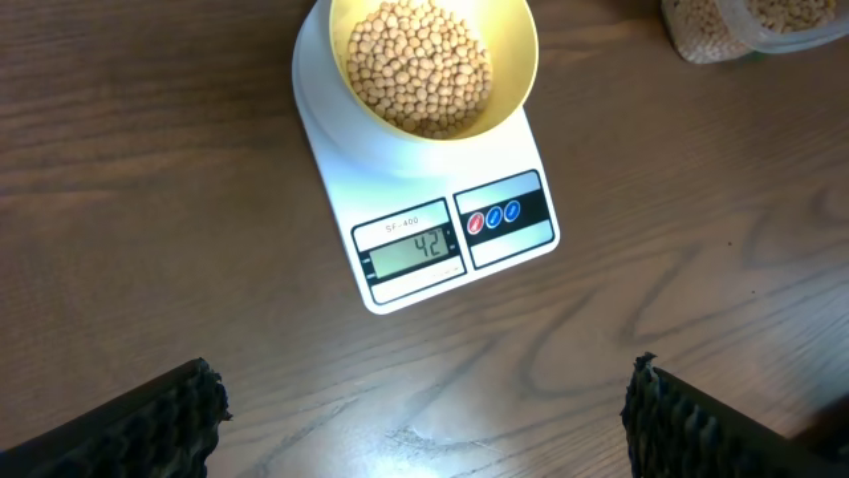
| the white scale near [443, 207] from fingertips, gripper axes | Go 1 centimetre to the right, 4 centimetres down and 20 centimetres forward. |
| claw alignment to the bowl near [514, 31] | Right by 5 centimetres; up by 7 centimetres. |
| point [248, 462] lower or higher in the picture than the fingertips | Lower. |
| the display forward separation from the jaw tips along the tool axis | 19 centimetres. |
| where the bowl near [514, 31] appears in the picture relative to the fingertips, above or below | Above. |
